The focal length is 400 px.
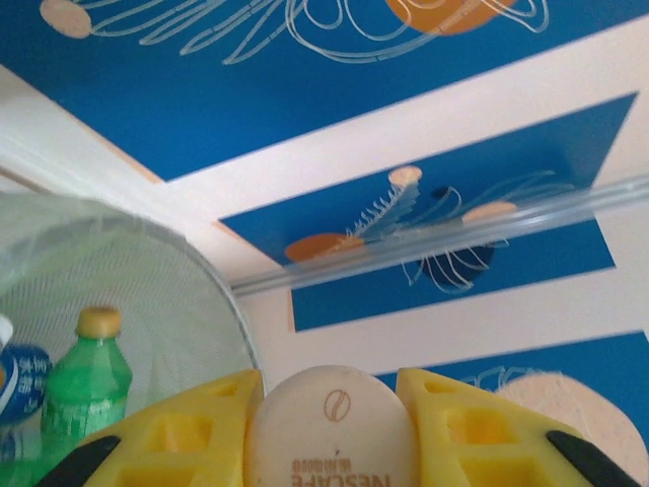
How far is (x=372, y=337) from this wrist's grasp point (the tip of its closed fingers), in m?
0.724

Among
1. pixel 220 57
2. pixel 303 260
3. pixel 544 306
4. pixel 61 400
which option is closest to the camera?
pixel 61 400

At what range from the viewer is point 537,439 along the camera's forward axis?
0.061m

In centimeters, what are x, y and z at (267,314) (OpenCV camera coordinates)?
(-12.9, 15.8, 88.7)

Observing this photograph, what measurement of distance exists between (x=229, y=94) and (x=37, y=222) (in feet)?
0.935

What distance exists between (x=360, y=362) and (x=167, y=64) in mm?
615

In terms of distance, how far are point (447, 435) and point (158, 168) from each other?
0.529 metres

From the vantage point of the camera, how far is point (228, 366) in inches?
13.71

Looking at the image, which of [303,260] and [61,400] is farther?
[303,260]

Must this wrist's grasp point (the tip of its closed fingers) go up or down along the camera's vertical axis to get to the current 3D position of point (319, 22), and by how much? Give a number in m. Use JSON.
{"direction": "up", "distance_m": 0.234}

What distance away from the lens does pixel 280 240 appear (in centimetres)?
75.7

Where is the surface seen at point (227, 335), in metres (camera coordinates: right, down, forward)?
(-0.084, 0.080, 0.344)

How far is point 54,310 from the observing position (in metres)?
0.322

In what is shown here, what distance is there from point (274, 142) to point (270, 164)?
4.6 cm

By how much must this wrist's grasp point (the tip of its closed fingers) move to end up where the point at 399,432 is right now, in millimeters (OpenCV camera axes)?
(11, -3, -27)

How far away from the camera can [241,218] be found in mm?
663

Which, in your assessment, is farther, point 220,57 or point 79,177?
point 79,177

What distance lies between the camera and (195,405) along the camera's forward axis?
73 millimetres

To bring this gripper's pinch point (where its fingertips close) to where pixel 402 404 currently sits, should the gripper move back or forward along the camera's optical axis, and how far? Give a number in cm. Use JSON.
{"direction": "back", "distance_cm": 2.1}

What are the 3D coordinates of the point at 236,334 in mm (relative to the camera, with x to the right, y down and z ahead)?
(-76, 79, 344)

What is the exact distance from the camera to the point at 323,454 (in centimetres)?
6.3

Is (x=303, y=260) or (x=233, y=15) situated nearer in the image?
(x=233, y=15)

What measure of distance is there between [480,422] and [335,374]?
0.083 feet

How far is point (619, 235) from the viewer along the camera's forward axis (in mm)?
705

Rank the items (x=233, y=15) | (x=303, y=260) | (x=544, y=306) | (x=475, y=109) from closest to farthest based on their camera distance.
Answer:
(x=233, y=15), (x=475, y=109), (x=544, y=306), (x=303, y=260)

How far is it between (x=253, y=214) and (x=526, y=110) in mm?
421

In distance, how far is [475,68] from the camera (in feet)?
1.410
